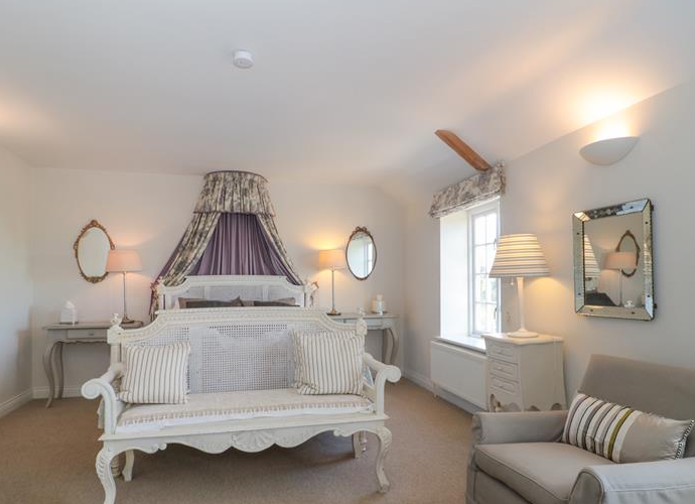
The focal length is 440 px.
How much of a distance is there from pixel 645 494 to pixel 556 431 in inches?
28.6

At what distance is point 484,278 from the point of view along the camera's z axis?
4534 mm

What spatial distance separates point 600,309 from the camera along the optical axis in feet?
9.10

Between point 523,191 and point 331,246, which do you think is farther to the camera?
point 331,246

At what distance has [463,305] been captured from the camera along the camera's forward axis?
4781 mm

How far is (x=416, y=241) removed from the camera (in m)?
5.46

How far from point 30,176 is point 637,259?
563 centimetres

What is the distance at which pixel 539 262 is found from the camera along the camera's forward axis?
3187mm

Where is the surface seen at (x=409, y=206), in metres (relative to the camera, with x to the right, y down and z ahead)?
(0.79, -0.58, 5.69)

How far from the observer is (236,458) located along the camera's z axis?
301 cm

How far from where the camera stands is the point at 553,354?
308cm

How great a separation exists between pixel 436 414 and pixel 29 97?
409 cm

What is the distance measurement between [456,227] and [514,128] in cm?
161

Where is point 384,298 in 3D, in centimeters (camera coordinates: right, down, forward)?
(47, 61, 570)

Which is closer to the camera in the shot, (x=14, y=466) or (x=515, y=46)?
(x=515, y=46)

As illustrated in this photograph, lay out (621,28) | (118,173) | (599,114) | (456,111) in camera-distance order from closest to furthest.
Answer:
1. (621,28)
2. (599,114)
3. (456,111)
4. (118,173)

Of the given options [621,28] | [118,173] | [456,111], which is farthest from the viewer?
[118,173]

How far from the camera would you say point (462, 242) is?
4789 millimetres

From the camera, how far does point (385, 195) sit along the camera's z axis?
5.84 meters

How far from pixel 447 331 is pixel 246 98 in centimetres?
309

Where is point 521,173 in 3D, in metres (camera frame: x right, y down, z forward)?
(1.38, -0.62, 3.58)

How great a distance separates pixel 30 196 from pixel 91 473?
3.38 meters

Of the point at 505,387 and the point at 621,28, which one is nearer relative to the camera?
the point at 621,28
